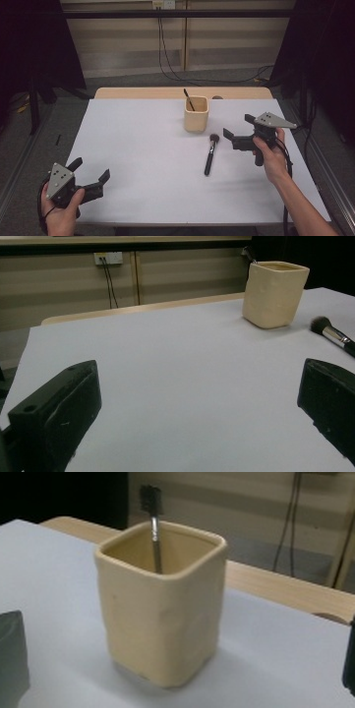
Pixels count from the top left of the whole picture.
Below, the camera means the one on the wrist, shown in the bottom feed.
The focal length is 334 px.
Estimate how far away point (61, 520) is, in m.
0.68
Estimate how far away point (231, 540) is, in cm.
159.0
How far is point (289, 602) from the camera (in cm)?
40.6
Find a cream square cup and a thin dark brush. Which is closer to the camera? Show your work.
Cream square cup: pixel (161, 604), depth ≈ 21.8 cm
Thin dark brush: pixel (153, 531), depth ≈ 28.3 cm
Depths: 21.8 < 28.3
Closer to the camera: cream square cup
